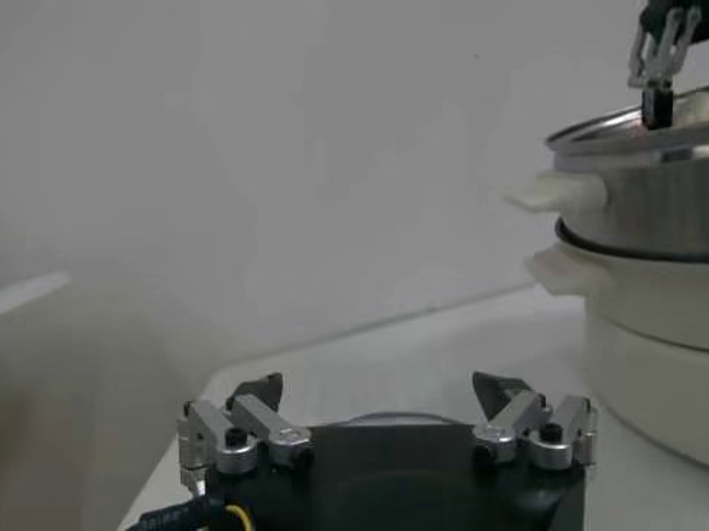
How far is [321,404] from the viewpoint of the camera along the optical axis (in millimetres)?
517

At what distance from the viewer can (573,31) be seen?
60.1cm

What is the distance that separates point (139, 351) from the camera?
2.325ft

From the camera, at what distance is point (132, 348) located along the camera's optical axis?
70.7 cm

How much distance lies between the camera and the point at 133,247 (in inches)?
26.38

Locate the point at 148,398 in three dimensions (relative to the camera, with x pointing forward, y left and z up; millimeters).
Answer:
(729, 320, -207)

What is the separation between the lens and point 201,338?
0.704 metres

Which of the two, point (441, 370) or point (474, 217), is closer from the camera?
point (441, 370)

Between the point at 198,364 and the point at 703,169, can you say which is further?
the point at 198,364

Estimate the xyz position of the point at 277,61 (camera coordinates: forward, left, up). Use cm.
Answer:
(61.1, 9.9, 26.3)

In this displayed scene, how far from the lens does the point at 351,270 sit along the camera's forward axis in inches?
26.69

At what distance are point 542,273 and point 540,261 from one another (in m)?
0.017

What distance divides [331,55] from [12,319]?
598 mm

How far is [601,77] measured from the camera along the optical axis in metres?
0.613

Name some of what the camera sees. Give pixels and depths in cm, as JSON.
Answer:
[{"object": "steamer", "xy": [696, 188], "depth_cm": 23.8}]

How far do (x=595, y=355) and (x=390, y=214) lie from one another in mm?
352

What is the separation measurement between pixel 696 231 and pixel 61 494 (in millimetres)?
933
